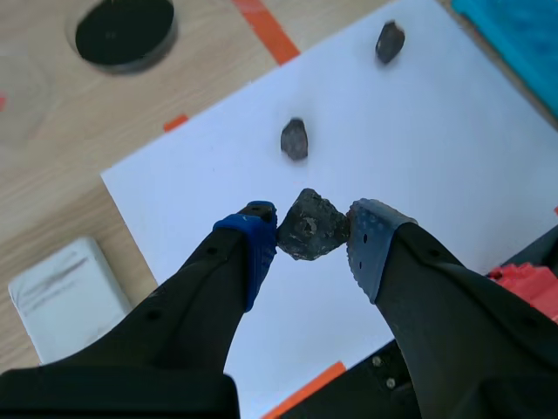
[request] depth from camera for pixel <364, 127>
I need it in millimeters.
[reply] Depth: 250 mm.
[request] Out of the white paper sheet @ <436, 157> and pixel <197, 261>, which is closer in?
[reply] Pixel <197, 261>, by the look of it.
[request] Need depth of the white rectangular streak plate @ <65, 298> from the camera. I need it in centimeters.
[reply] 22.2 cm from the camera.
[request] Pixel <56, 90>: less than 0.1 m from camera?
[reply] no
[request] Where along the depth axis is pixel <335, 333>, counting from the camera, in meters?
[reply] That's 0.222 m.
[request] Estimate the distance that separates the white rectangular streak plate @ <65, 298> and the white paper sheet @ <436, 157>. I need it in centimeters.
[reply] ~26.9 cm
